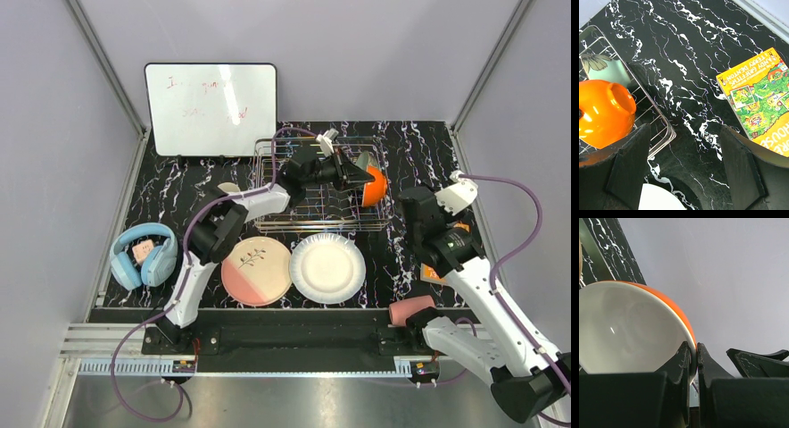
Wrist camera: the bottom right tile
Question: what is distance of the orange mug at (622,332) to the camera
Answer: 16.2 cm

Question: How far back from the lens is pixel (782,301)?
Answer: 54.8 cm

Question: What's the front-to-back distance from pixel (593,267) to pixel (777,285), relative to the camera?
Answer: 19.6 cm

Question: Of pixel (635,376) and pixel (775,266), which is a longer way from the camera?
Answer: Pixel (775,266)

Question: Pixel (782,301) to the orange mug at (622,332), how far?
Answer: 55.5 cm

